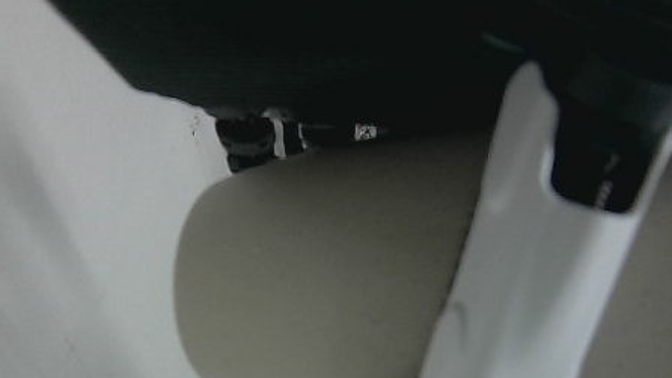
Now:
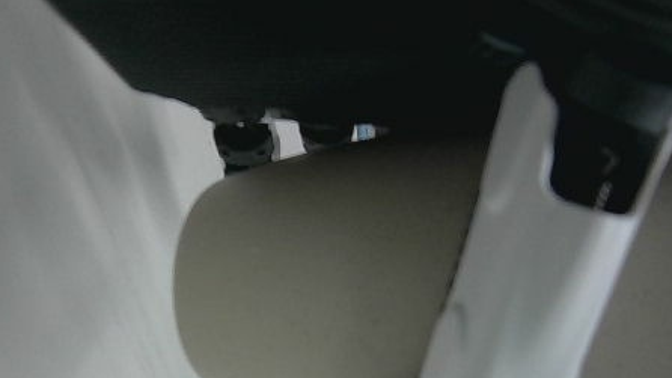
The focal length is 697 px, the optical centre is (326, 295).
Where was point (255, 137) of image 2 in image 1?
moved
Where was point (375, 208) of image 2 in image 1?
moved
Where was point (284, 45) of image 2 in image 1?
on the gripper
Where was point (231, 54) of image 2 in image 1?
on the gripper
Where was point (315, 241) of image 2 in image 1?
moved
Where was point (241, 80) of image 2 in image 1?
on the gripper
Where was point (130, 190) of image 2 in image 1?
out of view
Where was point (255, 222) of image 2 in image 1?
moved
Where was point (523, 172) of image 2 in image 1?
on the gripper
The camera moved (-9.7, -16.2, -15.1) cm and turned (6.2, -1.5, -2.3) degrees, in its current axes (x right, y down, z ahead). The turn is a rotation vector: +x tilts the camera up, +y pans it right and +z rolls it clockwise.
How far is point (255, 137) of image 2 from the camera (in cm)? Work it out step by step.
Same point in image 1: it moved, so can't triangulate
Depth by eye ≈ 16.6 cm
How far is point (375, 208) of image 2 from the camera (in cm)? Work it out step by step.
Same point in image 1: it moved, so can't triangulate
Depth by eye ≈ 11.2 cm
